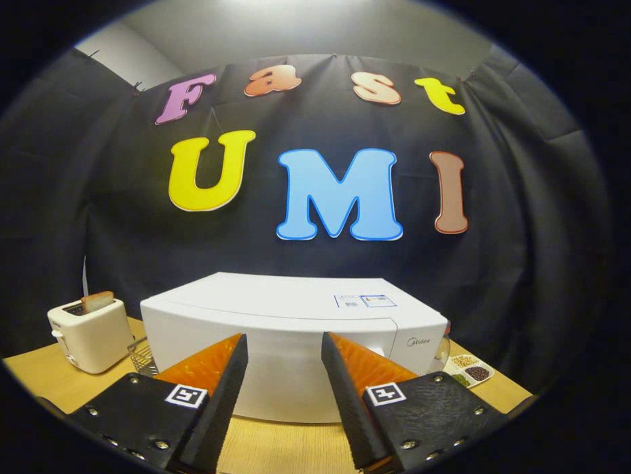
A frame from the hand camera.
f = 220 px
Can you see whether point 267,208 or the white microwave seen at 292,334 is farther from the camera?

point 267,208

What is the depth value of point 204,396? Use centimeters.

5.5

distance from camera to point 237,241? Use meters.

0.602

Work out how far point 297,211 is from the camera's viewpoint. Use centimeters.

60.2

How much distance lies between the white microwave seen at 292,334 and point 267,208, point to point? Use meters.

0.461

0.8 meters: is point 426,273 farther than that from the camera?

No.

